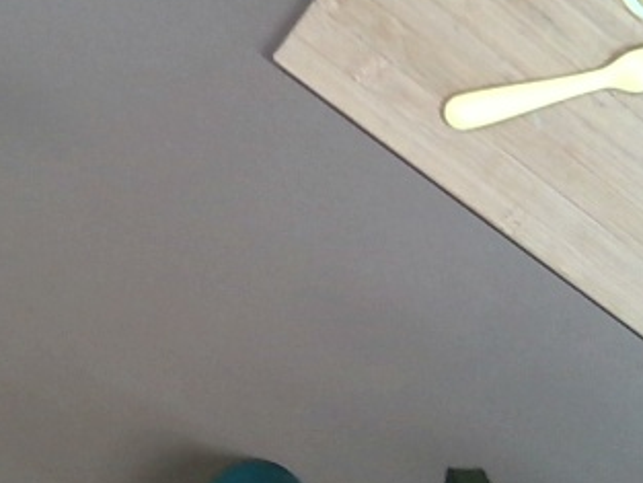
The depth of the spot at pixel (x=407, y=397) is 56 centimetres.
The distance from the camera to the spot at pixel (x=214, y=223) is 52 centimetres.
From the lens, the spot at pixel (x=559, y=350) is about 56 centimetres away.
